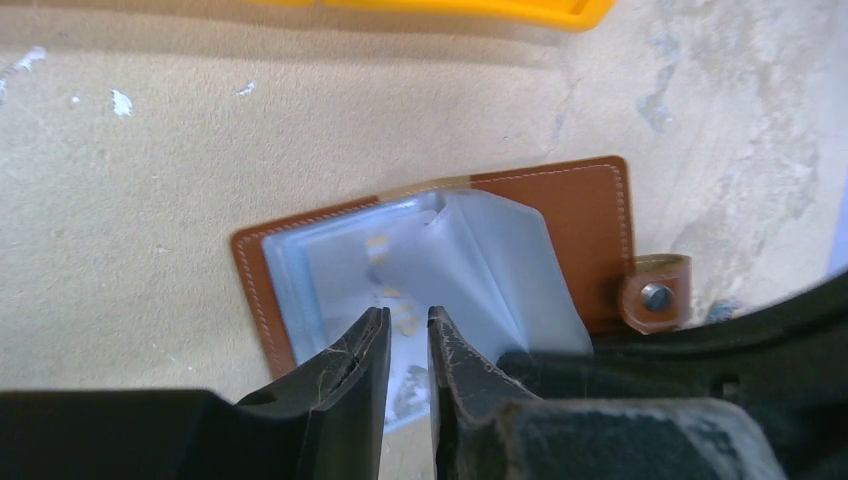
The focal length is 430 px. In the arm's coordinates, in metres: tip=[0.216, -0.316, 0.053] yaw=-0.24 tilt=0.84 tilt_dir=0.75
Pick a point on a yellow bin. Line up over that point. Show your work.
Yellow bin: pixel (581, 19)
Going straight down, the gripper lands at: (371, 296)
Gap right in the image ≈ 0.080 m
Gap up in the image ≈ 0.111 m
Image right, in the arm's axes = (cos(yaw), sin(yaw)) = (cos(-0.24), sin(-0.24)) = (0.971, -0.238)
Image up, in the arm's axes = (-sin(yaw), cos(yaw)) = (0.238, 0.971)
Move = gap right × image right + gap up × image up = 0.080 × (0.971, -0.238) + 0.111 × (0.238, 0.971) = (0.104, 0.089) m
New position = tip + move = (0.216, -0.316) + (0.104, 0.089) = (0.320, -0.227) m
Distance to move = √(0.104² + 0.089²) = 0.137 m
Lined up before the move (within 0.02 m)? 0.137 ≥ 0.02, so no
